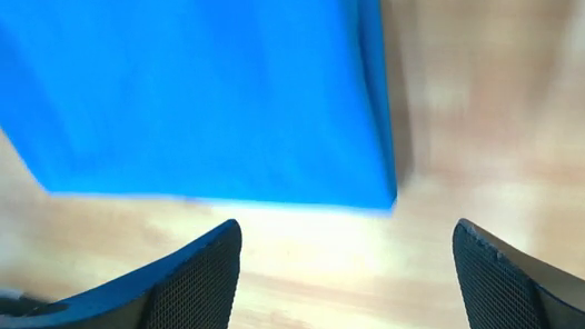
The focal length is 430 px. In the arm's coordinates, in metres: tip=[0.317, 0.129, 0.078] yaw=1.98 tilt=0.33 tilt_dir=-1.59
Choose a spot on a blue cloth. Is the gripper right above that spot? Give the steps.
Blue cloth: pixel (122, 68)
Going straight down, the gripper lands at: (379, 154)
Gap right in the picture: about -0.110 m
Gap up in the picture: about 0.028 m
Picture right, in the arm's axes = (cos(yaw), sin(yaw)) = (cos(1.98), sin(1.98)) = (-0.398, 0.917)
Picture up, in the arm's axes = (-sin(yaw), cos(yaw)) = (-0.917, -0.398)
Move = gap right * picture right + gap up * picture up = -0.110 * (-0.398, 0.917) + 0.028 * (-0.917, -0.398) = (0.018, -0.112) m
Goal = tip + move = (0.317, 0.129) + (0.018, -0.112) = (0.335, 0.017) m
Length of the move = sqrt(0.018^2 + (-0.112)^2) = 0.113 m
Lined up (within 0.02 m)? 0.113 >= 0.02, so no
